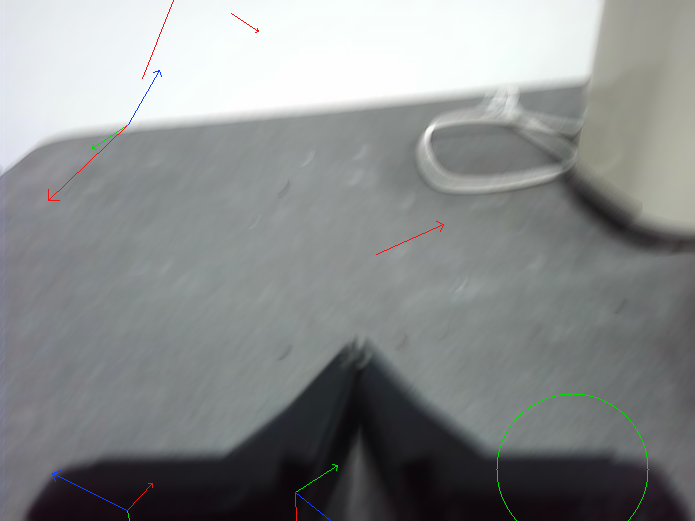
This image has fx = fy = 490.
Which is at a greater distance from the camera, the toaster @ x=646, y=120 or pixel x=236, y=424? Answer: The toaster @ x=646, y=120
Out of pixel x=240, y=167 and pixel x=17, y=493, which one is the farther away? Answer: Pixel x=240, y=167
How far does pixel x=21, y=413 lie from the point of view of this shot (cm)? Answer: 28.5 centimetres
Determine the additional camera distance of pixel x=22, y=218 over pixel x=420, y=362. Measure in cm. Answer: 19.8 centimetres
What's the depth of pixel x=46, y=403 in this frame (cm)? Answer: 28.9 centimetres
